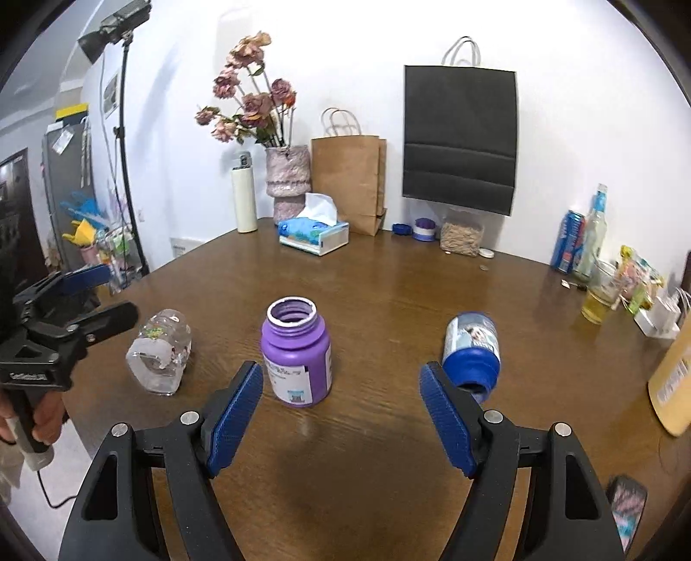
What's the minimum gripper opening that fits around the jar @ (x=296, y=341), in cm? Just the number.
5.9
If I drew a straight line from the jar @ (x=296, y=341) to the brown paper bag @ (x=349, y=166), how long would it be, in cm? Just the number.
57.5
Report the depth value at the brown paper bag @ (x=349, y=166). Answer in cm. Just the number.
64.4
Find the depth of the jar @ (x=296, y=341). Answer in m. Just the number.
0.209
